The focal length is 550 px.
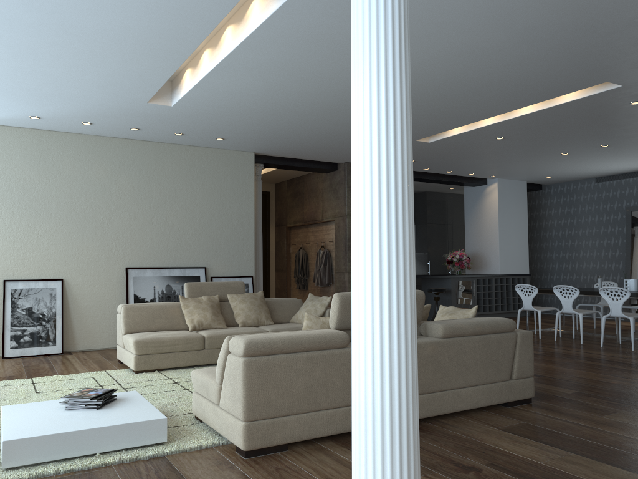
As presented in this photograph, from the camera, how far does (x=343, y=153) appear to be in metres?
9.17

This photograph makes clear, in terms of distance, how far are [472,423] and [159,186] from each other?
5.87m

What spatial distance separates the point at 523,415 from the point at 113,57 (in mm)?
4523

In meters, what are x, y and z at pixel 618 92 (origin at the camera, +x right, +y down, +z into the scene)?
(3.26, -1.60, 6.02)

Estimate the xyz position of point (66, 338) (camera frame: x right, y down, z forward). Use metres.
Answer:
(-3.41, 1.34, 7.47)

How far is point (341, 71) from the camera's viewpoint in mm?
5307

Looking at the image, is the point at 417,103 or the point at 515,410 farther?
the point at 417,103

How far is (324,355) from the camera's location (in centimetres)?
353

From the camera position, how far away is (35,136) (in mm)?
7392

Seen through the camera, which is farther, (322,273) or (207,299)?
(322,273)

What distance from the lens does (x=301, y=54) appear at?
16.0 ft

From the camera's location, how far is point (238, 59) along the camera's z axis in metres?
4.99

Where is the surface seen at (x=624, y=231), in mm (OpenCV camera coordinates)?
(6242, -172, 11286)

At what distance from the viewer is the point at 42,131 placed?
24.4 ft

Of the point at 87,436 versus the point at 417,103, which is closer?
the point at 87,436

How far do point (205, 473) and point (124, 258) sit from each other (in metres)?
5.42

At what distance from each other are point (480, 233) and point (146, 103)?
8.25m

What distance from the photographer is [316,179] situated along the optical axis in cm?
1080

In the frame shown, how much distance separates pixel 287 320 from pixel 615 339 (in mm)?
5014

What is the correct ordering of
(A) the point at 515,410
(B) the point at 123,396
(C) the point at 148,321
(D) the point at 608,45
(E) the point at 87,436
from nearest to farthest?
(E) the point at 87,436
(B) the point at 123,396
(A) the point at 515,410
(D) the point at 608,45
(C) the point at 148,321

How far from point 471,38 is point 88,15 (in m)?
3.02

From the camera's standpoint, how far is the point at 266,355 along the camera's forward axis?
11.0ft

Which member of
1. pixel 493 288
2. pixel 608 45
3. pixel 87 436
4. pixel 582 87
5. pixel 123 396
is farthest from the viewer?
pixel 493 288
